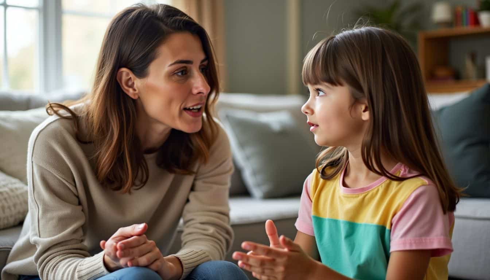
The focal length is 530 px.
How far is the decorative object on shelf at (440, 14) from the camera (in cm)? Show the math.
Edges: (442, 1), (442, 26)
Physical span ≈ 26.3 cm
Span in the image = 26 − 1 = 25 px
Distance = focal length × physical span ÷ span in the image = 530 × 26.3 ÷ 25 = 557.6 cm
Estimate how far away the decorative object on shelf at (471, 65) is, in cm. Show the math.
Edges: (471, 51), (471, 79)
Physical span ≈ 29.2 cm
Span in the image = 79 − 51 = 28 px
Distance = focal length × physical span ÷ span in the image = 530 × 29.2 ÷ 28 = 552.7 cm
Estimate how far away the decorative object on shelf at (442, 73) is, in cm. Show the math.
Edges: (431, 72), (455, 72)
Physical span ≈ 24.9 cm
Span in the image = 455 − 431 = 24 px
Distance = focal length × physical span ÷ span in the image = 530 × 24.9 ÷ 24 = 549.9 cm
